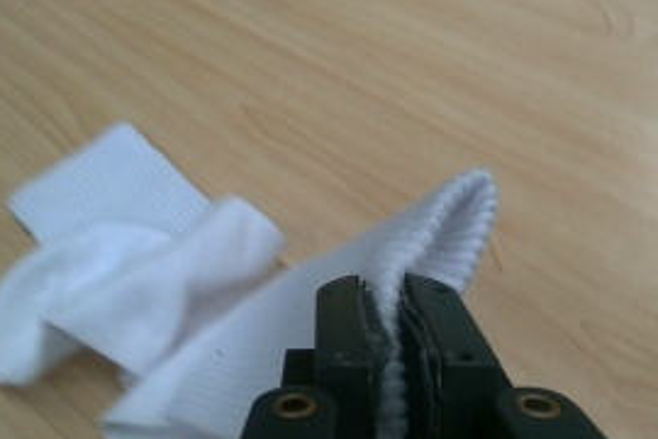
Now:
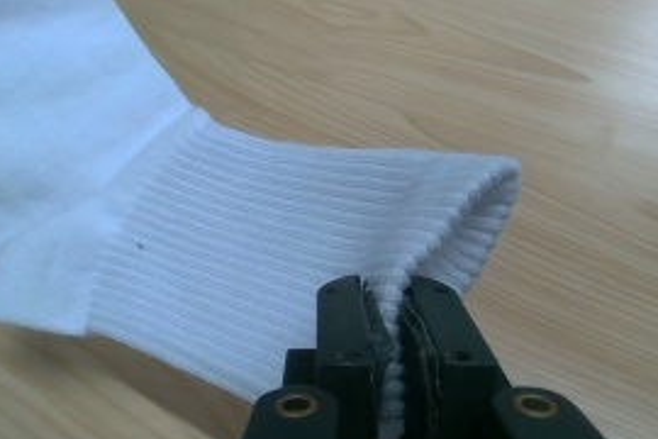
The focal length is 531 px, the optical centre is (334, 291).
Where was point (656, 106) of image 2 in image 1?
out of view
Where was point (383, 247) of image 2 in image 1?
moved
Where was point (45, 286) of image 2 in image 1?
out of view
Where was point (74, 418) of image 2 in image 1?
out of view
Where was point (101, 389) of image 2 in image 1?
out of view
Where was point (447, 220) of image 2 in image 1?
moved
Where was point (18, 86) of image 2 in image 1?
out of view
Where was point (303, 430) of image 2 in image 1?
on the gripper
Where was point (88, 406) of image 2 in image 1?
out of view
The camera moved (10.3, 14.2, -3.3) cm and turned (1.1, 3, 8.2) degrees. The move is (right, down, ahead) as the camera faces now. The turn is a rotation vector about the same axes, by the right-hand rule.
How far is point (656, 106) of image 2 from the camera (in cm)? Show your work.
Match in image 1: out of view, so can't triangulate
Depth by eye ≈ 20.5 cm
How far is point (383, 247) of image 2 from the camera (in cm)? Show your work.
Match in image 1: it moved, so can't triangulate
Depth by eye ≈ 10.9 cm
